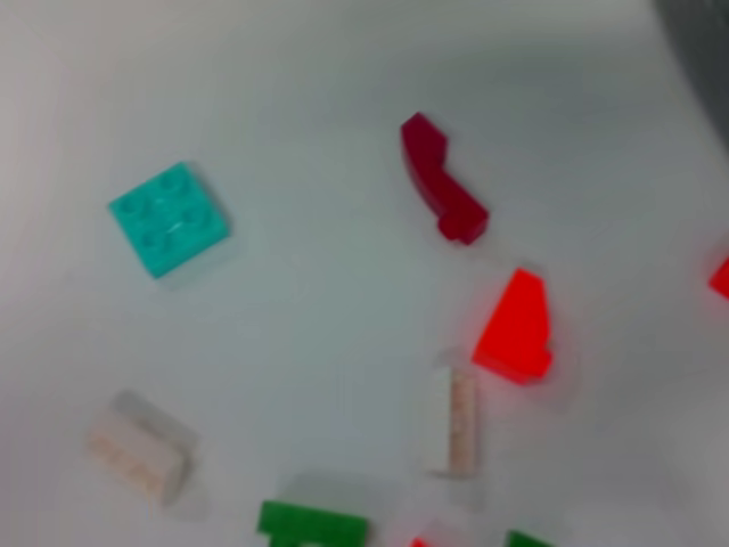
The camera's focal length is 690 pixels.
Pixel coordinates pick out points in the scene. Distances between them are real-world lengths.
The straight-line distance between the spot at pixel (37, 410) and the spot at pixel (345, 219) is 123 millimeters.
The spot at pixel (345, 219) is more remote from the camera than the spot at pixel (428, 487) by 35 millimeters.
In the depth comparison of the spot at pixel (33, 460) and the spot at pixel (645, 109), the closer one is the spot at pixel (33, 460).
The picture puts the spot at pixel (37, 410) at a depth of 231 millimeters.
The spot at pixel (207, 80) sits 276 millimeters from the camera.
